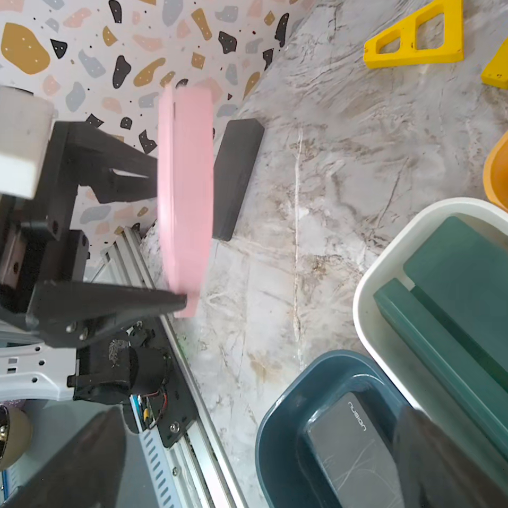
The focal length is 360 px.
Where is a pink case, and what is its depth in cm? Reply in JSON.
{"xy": [185, 104], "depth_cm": 15.8}
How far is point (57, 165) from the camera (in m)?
0.21
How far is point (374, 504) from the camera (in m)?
0.32
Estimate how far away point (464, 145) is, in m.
0.40
